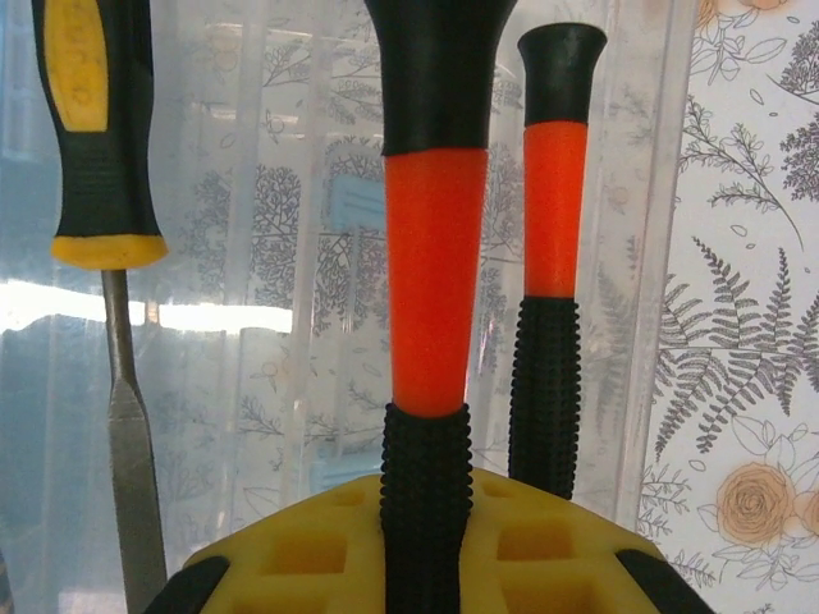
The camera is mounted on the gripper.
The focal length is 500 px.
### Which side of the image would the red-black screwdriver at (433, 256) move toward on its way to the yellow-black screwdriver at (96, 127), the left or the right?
left

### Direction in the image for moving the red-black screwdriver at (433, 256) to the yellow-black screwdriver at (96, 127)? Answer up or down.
up

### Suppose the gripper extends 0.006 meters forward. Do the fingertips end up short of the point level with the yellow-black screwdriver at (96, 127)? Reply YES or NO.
YES

